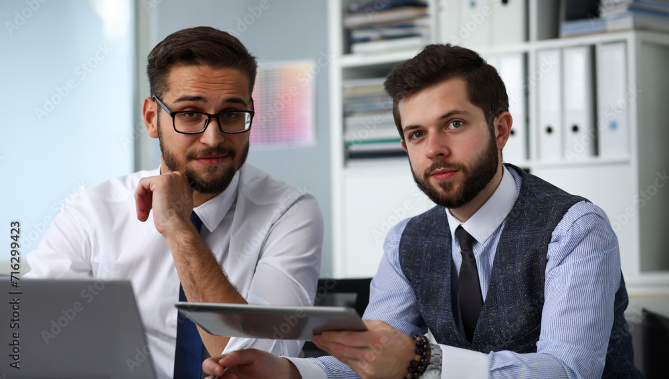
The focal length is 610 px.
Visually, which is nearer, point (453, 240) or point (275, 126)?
point (453, 240)

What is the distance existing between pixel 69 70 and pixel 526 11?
2.12 meters

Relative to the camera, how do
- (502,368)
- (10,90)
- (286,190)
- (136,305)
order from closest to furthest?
(136,305) < (502,368) < (286,190) < (10,90)

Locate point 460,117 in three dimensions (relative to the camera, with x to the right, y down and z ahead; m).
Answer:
(0.28, -0.16, 1.35)

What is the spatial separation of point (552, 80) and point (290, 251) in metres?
1.33

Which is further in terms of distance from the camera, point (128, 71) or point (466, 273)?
point (128, 71)

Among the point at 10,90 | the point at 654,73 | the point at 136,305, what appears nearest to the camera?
the point at 136,305

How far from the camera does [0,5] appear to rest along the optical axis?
2678 mm

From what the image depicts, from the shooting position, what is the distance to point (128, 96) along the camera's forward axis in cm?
329

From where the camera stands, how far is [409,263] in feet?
4.74

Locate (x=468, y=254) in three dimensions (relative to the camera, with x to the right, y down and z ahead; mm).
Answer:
(298, 143, 1365)

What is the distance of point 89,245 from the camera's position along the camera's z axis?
61.5 inches

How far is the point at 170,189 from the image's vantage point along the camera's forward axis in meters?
1.40

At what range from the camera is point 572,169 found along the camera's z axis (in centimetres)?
227

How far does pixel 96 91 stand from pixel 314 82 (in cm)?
113

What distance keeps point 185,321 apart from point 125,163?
216 cm

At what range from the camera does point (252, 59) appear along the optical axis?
1.62 m

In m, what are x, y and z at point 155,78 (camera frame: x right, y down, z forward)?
(-0.46, -0.28, 1.58)

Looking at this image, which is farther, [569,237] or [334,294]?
[334,294]

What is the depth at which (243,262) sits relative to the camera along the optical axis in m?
1.51

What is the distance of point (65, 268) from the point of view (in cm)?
150

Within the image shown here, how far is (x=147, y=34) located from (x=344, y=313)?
2.97 metres

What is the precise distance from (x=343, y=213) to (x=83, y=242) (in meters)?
1.30
